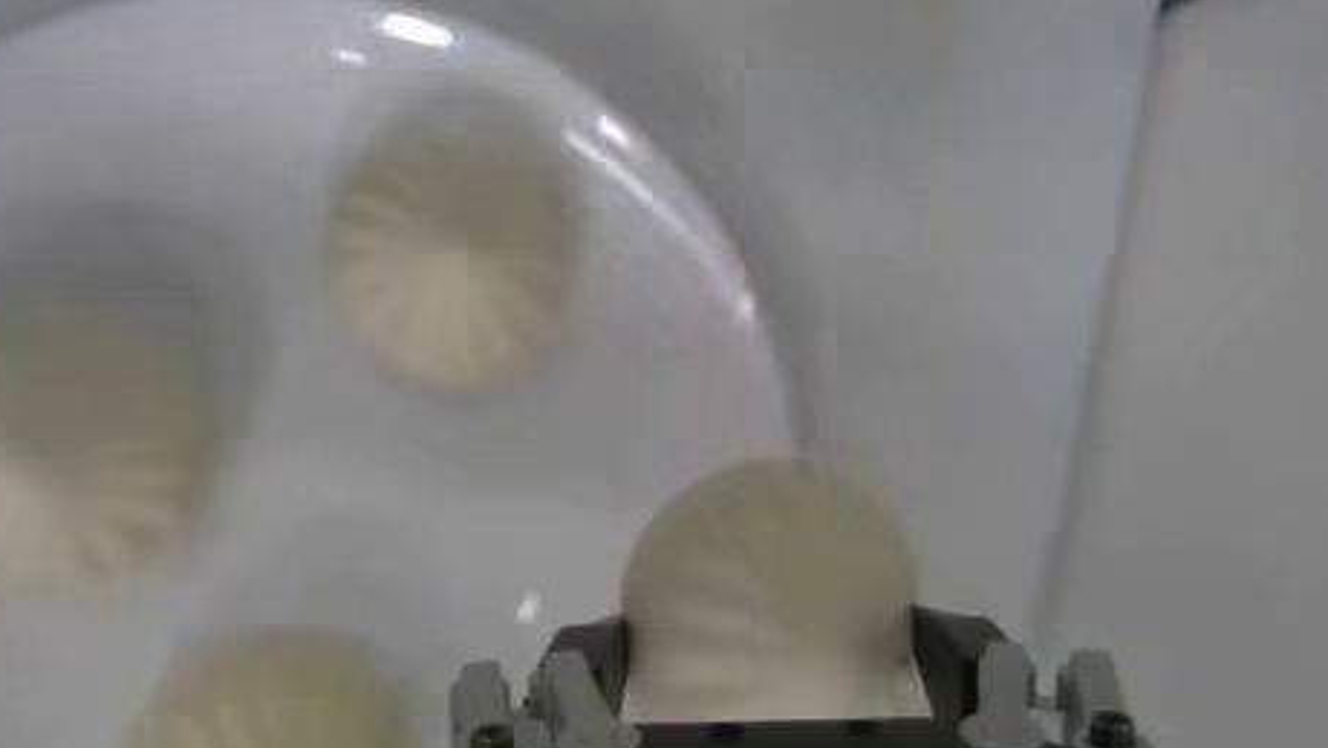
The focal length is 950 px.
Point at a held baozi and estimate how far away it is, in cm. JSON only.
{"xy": [769, 579], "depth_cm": 24.2}
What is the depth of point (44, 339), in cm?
26.8
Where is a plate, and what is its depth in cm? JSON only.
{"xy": [197, 148], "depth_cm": 29.1}
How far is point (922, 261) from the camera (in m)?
0.41
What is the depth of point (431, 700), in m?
0.34
